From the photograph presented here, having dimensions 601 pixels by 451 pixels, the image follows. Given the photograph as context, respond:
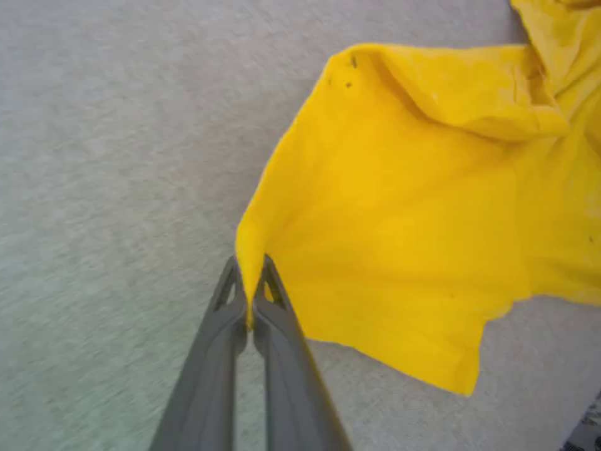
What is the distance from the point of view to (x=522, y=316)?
16.9cm

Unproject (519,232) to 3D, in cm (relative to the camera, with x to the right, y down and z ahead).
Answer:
(11.6, 0.4, 17.5)

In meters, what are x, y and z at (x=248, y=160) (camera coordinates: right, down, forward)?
(-0.024, -0.029, 0.138)

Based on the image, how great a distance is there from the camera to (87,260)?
107 mm

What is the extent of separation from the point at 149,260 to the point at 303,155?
0.078 metres

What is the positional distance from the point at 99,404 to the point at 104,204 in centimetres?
7.5

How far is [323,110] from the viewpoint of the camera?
0.474 ft

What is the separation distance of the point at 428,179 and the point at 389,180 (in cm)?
2.3

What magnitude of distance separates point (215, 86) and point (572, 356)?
0.231 meters

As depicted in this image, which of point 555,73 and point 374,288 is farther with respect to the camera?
point 555,73

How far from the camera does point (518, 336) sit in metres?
0.165

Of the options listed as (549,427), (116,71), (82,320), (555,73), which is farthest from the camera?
(555,73)

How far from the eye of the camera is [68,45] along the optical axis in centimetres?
12.8

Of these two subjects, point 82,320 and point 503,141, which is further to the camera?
point 503,141

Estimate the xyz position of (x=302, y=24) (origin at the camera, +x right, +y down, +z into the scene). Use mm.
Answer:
(1, -109, 170)

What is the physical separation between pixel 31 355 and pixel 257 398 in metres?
0.085

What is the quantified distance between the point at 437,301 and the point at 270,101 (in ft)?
0.407

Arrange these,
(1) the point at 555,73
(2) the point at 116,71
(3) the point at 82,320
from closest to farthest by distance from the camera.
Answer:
(3) the point at 82,320
(2) the point at 116,71
(1) the point at 555,73

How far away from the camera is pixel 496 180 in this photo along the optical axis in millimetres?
174

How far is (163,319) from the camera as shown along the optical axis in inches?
4.38

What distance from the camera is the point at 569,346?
0.566ft

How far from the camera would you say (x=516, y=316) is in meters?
0.168

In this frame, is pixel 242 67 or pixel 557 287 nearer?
pixel 242 67
